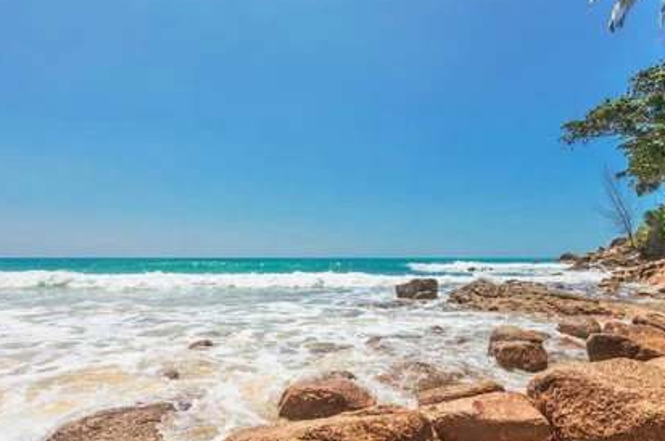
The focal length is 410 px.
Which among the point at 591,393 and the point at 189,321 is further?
the point at 189,321

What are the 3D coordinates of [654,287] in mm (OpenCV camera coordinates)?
(13520, 2802, 15598)

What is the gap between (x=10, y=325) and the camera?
33.8ft

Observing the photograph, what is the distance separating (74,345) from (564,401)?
8189 millimetres

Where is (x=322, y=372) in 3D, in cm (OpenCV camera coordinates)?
(-10, 218, 578)

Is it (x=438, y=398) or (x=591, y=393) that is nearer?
(x=591, y=393)

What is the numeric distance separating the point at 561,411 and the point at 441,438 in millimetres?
1074

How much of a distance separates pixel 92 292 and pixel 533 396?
20640 millimetres

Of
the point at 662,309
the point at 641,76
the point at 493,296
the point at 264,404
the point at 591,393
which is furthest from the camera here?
the point at 641,76

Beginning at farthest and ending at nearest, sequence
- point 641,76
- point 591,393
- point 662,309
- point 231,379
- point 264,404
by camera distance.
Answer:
point 641,76, point 662,309, point 231,379, point 264,404, point 591,393

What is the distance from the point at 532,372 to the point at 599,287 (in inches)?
570

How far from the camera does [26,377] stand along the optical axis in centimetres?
593

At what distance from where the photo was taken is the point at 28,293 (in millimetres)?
18923

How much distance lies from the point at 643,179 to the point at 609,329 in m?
34.2

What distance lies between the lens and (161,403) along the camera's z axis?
472cm

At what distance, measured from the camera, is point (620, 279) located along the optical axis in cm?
1906

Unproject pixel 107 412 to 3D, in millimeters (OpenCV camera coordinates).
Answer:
(-2291, 1998, 4418)

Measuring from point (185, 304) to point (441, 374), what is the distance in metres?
11.0

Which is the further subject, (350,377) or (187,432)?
(350,377)

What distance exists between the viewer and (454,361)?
6174 millimetres

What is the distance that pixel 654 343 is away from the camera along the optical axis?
5570 mm

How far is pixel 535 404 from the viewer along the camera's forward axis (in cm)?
331

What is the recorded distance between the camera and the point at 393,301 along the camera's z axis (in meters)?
14.3
